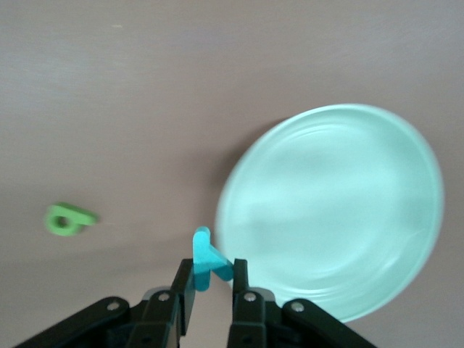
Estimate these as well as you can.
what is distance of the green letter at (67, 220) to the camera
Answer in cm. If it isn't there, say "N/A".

22.7 cm

